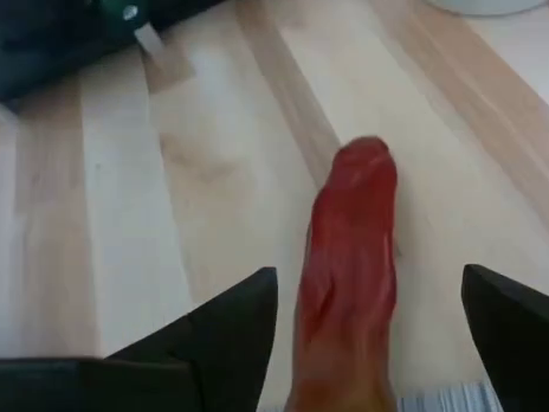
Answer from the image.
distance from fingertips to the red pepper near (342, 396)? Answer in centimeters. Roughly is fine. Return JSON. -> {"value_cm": 4}
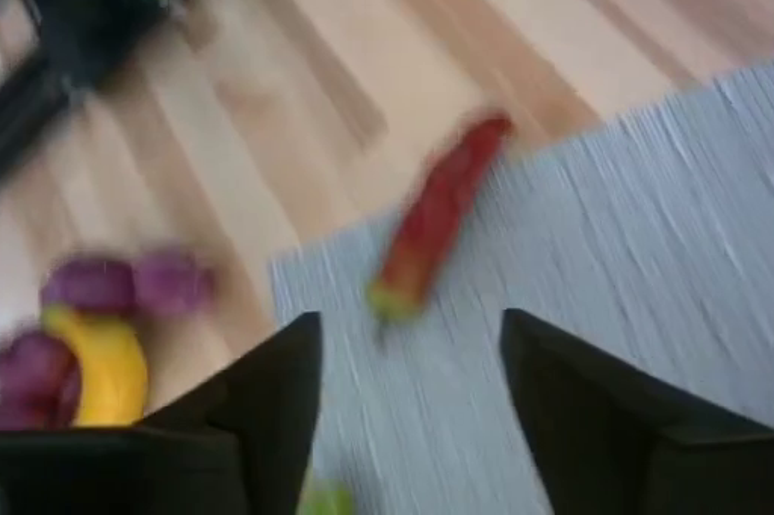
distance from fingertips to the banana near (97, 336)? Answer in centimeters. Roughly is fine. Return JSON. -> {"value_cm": 25}
